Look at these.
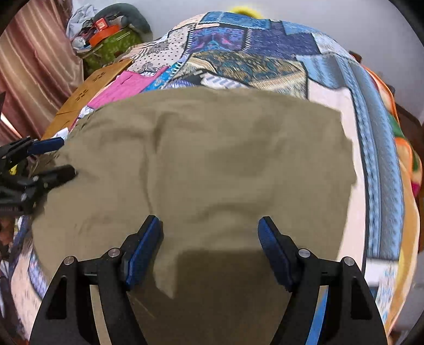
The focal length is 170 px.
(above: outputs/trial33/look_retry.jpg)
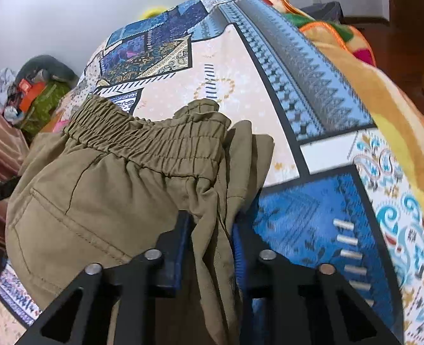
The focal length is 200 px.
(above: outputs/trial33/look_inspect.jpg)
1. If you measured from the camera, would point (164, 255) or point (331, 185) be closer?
Looking at point (164, 255) and point (331, 185), the camera sits closer to point (164, 255).
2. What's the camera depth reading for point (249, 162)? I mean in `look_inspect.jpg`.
Point (249, 162) appears at a camera distance of 132 millimetres.
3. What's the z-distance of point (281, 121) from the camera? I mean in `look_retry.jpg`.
The range from the camera to point (281, 121) is 165 millimetres.
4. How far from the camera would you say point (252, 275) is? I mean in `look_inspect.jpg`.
The depth of point (252, 275) is 68 millimetres.
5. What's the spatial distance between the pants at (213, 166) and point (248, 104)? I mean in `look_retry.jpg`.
The Euclidean distance from the pants at (213, 166) to point (248, 104) measures 90 millimetres.
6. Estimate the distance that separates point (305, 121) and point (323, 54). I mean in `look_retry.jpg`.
Point (305, 121) and point (323, 54) are 275 millimetres apart.
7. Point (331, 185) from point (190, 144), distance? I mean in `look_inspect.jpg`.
The distance of point (331, 185) from point (190, 144) is about 107 millimetres.
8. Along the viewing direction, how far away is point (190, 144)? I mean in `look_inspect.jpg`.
The camera sees point (190, 144) at a depth of 149 millimetres.
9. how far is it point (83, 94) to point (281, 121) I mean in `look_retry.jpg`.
Point (83, 94) and point (281, 121) sit about 784 millimetres from each other.
